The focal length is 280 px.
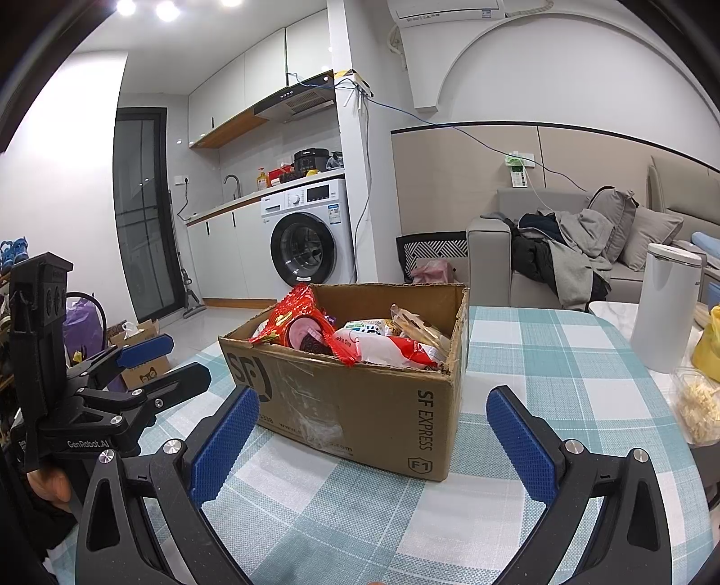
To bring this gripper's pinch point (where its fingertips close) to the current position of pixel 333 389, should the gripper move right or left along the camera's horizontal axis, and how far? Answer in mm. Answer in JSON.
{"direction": "left", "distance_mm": 29}

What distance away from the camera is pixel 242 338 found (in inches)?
10.24

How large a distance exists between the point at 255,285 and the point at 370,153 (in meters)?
1.600

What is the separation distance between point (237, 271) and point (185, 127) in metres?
2.240

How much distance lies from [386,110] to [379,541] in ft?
10.187

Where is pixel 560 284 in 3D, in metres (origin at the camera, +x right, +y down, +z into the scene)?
(0.880, -0.130, 1.083)

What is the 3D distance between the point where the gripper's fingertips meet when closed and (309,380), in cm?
8.5

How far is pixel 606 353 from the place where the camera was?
1.006 feet

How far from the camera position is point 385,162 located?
7.455 ft

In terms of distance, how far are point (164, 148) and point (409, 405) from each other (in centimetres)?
374.9

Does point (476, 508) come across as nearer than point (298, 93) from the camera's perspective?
Yes

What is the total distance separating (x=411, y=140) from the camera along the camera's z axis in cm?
243.3

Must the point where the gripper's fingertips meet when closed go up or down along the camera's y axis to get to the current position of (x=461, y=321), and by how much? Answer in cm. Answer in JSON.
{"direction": "up", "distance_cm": 2.9}

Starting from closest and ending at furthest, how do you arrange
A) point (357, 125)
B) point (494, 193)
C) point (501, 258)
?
1. point (501, 258)
2. point (357, 125)
3. point (494, 193)

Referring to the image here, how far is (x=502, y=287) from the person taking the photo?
54.27 inches

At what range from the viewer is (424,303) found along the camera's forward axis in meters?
0.320

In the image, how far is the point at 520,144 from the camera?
201.3cm

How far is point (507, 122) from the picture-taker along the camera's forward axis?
197.1 centimetres

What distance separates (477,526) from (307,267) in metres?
2.167

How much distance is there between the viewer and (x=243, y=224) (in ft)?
7.522

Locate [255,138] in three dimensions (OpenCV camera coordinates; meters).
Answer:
(-1.478, -2.181, 2.751)

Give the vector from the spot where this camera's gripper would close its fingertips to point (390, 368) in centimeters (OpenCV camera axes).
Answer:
(1.0, -0.3, 3.6)

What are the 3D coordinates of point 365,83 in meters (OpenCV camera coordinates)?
(-0.064, -1.894, 1.716)

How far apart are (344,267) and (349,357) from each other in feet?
6.270

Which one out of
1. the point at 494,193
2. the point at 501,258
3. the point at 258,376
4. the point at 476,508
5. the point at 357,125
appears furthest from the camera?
the point at 494,193

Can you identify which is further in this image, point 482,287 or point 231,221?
point 231,221
